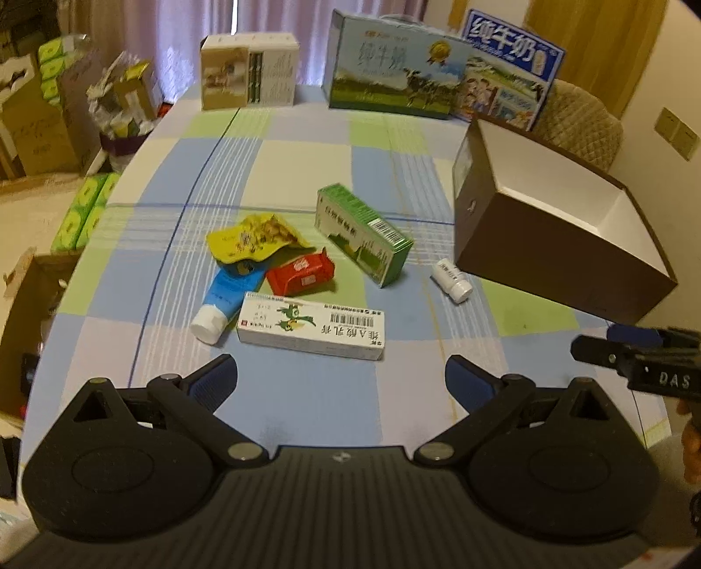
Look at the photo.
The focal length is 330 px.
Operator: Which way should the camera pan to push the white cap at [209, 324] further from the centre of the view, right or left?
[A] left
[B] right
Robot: [B]
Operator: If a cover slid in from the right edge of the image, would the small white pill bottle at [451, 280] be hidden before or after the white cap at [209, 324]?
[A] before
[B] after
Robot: [A]
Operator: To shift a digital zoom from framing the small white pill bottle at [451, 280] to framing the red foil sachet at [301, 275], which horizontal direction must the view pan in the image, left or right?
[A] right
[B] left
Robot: [B]
